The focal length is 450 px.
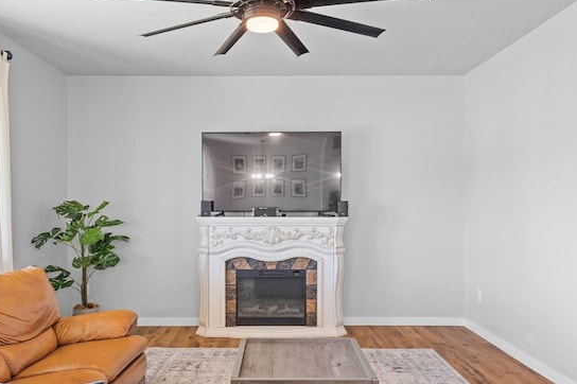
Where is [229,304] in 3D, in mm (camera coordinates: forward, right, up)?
(4623, -606, -1160)

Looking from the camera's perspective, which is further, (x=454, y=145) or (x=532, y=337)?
(x=454, y=145)

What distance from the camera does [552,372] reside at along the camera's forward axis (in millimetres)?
3499

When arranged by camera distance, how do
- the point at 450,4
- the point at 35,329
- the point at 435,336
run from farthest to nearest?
the point at 435,336 → the point at 450,4 → the point at 35,329

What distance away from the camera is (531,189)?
3.78 m

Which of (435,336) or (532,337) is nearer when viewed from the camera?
(532,337)

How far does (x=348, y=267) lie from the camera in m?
5.02

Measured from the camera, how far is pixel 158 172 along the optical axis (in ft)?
16.4

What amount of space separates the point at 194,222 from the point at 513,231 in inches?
125

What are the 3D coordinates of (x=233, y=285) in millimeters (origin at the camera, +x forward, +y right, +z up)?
(4637, -564, -967)

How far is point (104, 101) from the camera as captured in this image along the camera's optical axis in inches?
196

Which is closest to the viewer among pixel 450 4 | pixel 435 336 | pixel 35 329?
pixel 35 329

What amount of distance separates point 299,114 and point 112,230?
246cm

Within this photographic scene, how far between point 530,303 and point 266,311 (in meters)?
2.42

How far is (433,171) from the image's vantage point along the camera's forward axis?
507 centimetres

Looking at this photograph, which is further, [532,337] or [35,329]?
[532,337]

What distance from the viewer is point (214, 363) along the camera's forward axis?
3784 mm

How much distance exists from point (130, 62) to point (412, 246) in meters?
3.57

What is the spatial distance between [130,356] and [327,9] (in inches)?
107

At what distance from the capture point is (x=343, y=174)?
5033mm

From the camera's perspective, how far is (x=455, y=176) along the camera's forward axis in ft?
16.6

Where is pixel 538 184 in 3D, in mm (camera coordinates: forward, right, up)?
(3687, 2013, 65)

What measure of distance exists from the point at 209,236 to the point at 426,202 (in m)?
2.42
